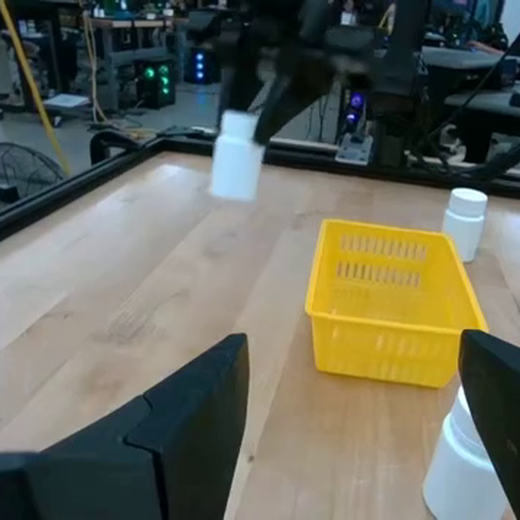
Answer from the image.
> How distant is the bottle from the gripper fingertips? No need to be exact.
The separation between the fingertips and the bottle measures 14 centimeters.
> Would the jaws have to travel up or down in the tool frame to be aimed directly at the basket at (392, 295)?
In gripper coordinates, the vertical direction toward the basket at (392, 295) is down.
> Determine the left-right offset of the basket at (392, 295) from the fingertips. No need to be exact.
The sideways correction needed to align the end effector with the basket is 6 centimeters to the right.
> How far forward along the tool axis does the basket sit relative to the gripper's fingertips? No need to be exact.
Only counting the approach direction, the basket is forward of the fingertip plane by 29 centimeters.
